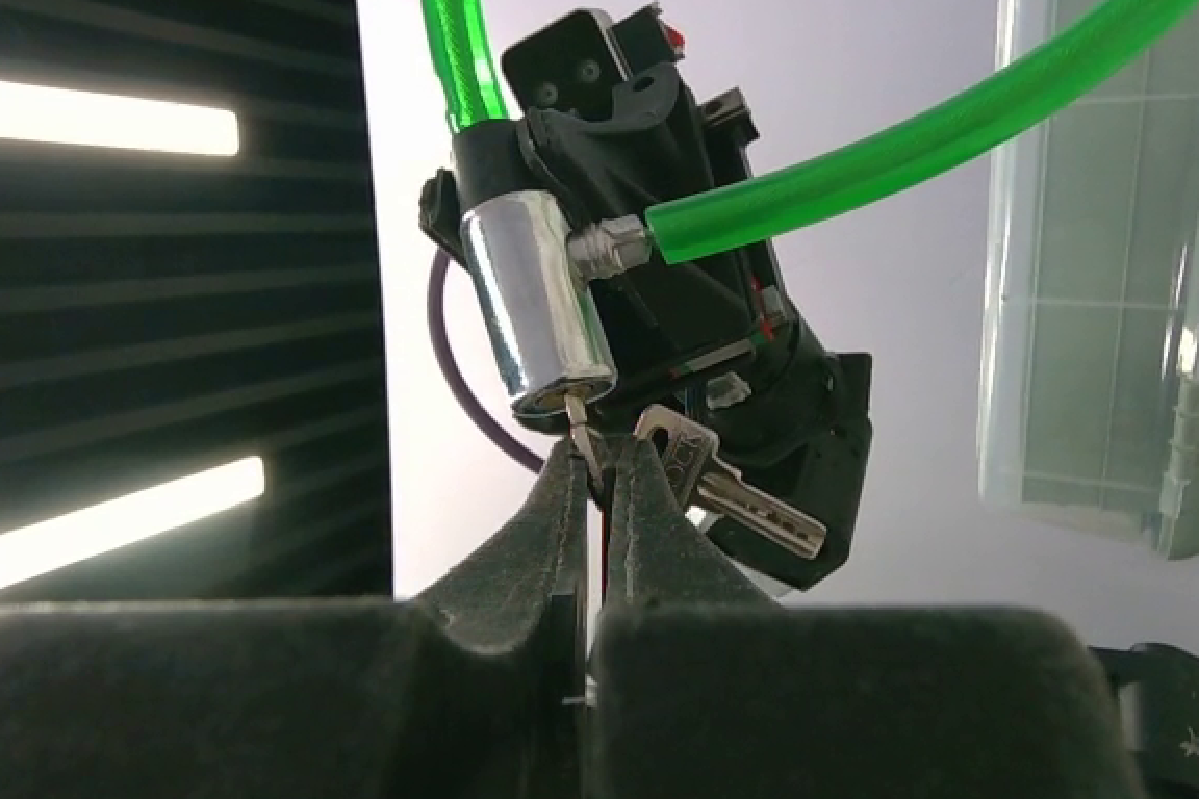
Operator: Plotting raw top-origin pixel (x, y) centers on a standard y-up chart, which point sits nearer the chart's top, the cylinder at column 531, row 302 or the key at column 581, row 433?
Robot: the key
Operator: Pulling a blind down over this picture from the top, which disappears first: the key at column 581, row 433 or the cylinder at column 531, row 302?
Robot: the cylinder
